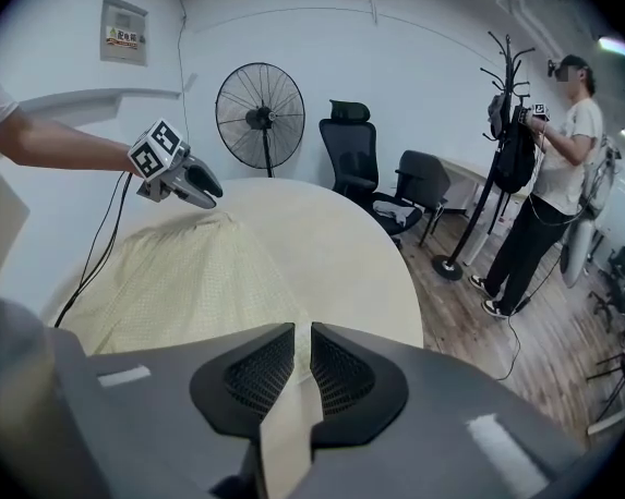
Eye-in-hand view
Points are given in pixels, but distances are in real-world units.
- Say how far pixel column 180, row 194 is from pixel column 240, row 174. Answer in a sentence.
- distance from pixel column 180, row 194 to pixel column 240, row 174 is roughly 144.0 centimeters
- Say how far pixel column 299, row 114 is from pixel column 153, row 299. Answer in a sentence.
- distance from pixel column 299, row 114 to pixel column 153, row 299 is roughly 148.0 centimeters
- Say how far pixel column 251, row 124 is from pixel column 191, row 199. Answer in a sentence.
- distance from pixel column 251, row 124 to pixel column 191, row 199 is roughly 110.0 centimeters
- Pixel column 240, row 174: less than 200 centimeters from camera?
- Yes
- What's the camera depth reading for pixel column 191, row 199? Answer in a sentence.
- Measured from the camera, pixel column 191, row 199 is 27.1 centimeters away.
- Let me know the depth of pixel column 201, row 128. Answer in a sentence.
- The estimated depth of pixel column 201, row 128 from the camera is 108.5 centimeters.
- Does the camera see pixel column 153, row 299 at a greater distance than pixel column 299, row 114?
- No
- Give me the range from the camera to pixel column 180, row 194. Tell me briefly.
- Pixel column 180, row 194 sits 25.1 centimeters from the camera.
